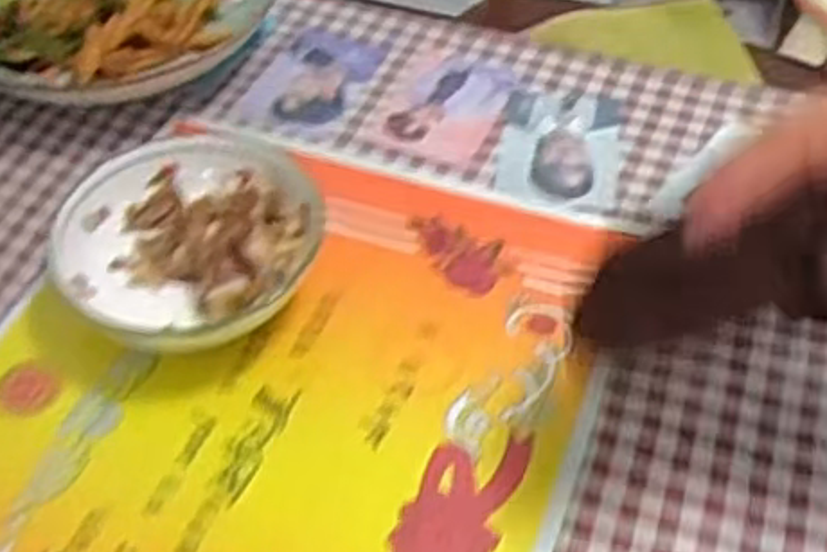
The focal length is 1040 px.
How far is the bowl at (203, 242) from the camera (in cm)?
48.5
